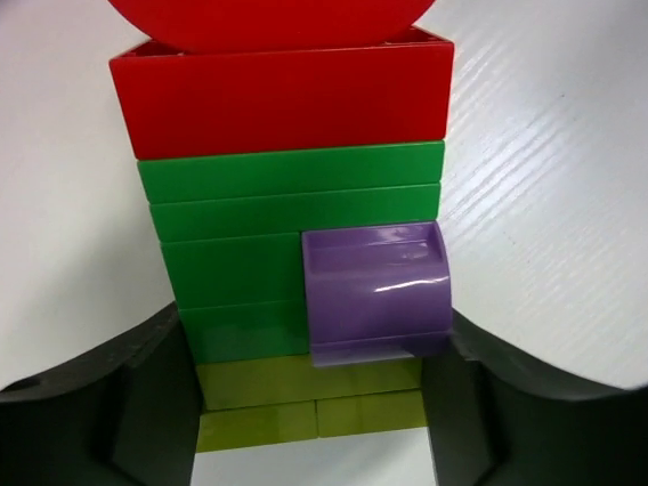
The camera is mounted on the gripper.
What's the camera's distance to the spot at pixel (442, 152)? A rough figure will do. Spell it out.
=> Nine centimetres
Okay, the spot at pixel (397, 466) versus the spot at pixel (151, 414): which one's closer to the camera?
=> The spot at pixel (151, 414)
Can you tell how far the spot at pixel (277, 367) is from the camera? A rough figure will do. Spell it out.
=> Twelve centimetres
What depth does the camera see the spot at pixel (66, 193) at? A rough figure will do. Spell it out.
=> Fourteen centimetres
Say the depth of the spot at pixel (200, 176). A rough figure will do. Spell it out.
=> Nine centimetres
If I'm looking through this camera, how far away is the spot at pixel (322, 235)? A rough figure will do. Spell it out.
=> Ten centimetres
